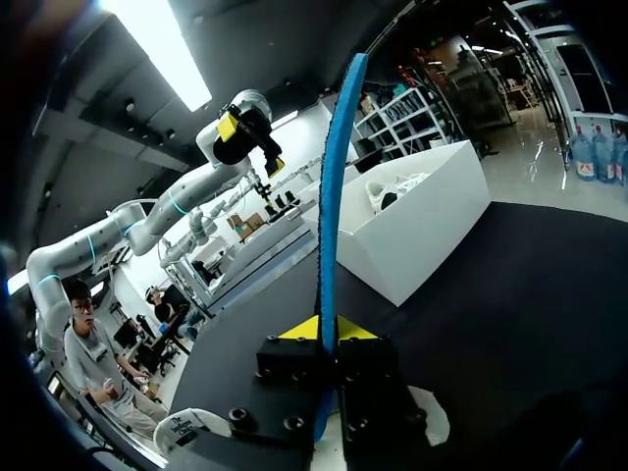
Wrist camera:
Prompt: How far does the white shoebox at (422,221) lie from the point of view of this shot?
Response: Approx. 0.268 metres

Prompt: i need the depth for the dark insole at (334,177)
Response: Approx. 0.074 metres

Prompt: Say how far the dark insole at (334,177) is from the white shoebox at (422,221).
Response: Approx. 0.234 metres

